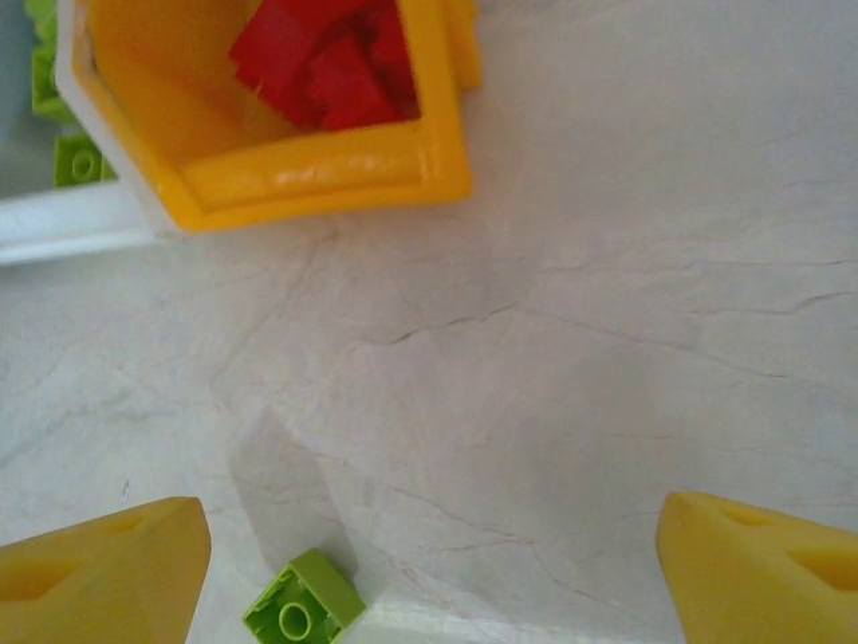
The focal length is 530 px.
claw tip to the lime green lego at <309, 607> distance: 5 in
